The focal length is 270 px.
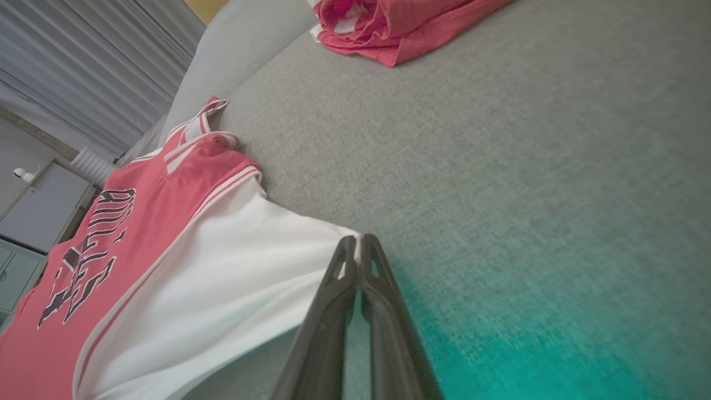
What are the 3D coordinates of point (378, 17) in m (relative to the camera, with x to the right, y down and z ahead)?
(0.013, -0.122, 0.160)

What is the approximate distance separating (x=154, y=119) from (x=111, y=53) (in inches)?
28.88

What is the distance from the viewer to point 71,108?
2833 mm

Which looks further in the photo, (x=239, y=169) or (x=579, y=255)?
(x=239, y=169)

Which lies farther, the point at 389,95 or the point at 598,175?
the point at 389,95

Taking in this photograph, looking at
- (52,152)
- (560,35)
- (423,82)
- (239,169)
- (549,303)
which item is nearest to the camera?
(549,303)

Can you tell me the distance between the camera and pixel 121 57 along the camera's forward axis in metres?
2.717

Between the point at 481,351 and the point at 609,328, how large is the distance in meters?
0.031

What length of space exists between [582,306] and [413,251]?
0.168 ft

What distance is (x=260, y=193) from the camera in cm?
16.0

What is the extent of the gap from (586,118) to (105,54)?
4.045 meters

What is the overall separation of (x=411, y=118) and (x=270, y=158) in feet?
0.311

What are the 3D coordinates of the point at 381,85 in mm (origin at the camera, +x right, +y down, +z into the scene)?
(15, -82, 162)

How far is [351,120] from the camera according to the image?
6.25 inches

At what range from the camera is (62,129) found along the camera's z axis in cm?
281.8

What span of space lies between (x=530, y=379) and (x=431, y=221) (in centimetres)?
5.6

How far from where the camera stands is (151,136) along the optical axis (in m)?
2.827

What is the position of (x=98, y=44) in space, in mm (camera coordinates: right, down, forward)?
(-2579, -1783, 2590)

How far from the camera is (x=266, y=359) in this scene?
0.113m

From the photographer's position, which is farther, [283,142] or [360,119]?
[283,142]

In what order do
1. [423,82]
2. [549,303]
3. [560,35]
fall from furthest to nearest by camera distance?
[423,82] > [560,35] > [549,303]

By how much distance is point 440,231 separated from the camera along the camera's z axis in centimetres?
10.1

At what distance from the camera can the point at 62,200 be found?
209.3 centimetres
